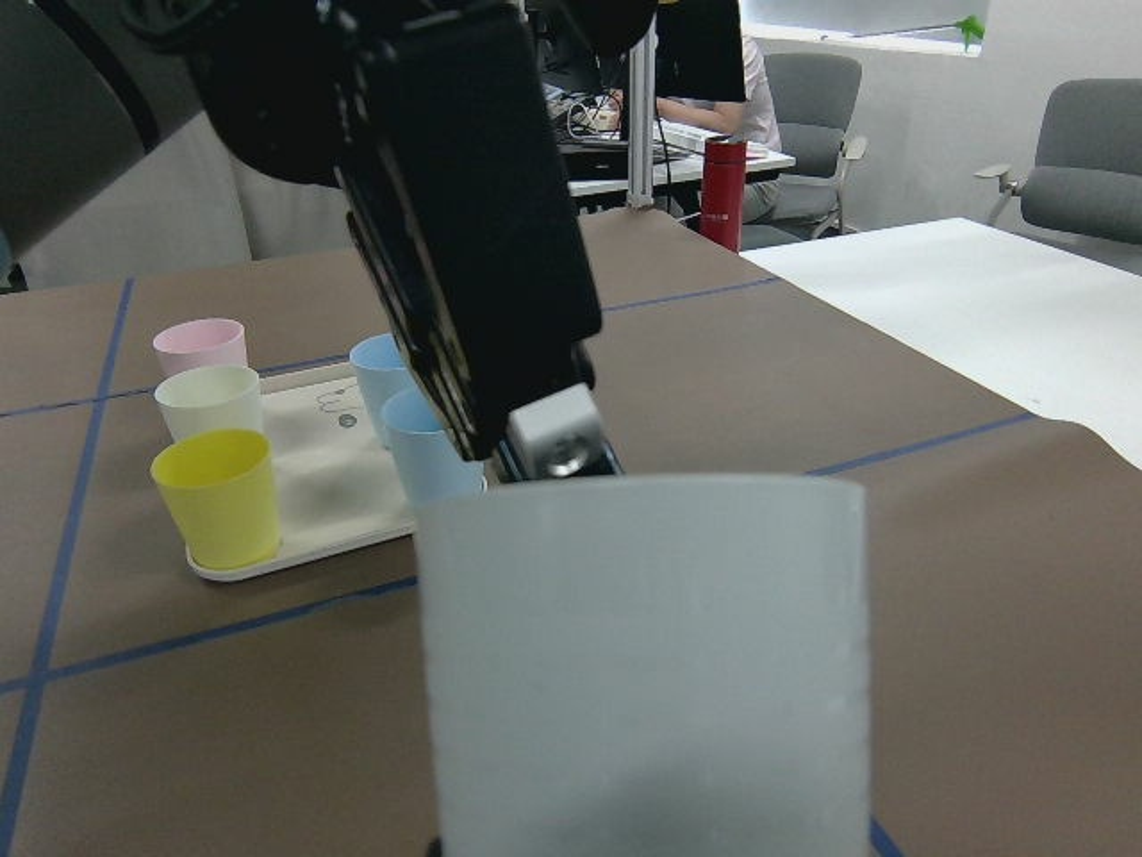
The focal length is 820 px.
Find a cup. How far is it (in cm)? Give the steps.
Pixel: (220, 465)
Opposite edges: (206, 433), (225, 567)
Size in pixels = √((225 - 206)² + (567 - 433)²) = 135 px
Physical size ≈ 9.6 cm
Distance = focal length · physical size / size in pixels = 820 · 9.6 / 135 = 58.3 cm
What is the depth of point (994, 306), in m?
1.239
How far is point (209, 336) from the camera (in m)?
0.758
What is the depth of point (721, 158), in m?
1.241
